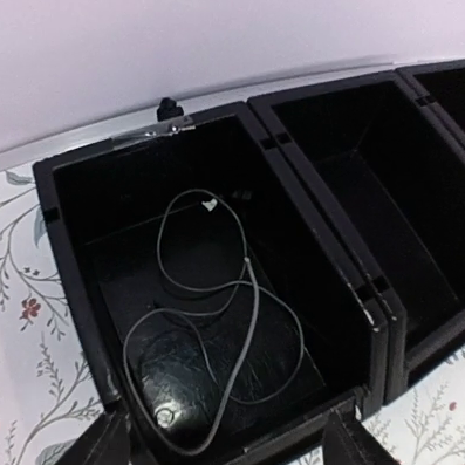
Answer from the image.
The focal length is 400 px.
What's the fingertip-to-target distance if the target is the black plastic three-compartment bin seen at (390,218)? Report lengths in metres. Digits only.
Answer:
0.232
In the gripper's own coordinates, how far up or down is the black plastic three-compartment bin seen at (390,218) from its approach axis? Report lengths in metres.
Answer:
0.025 down
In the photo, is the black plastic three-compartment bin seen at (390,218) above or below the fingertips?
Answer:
above
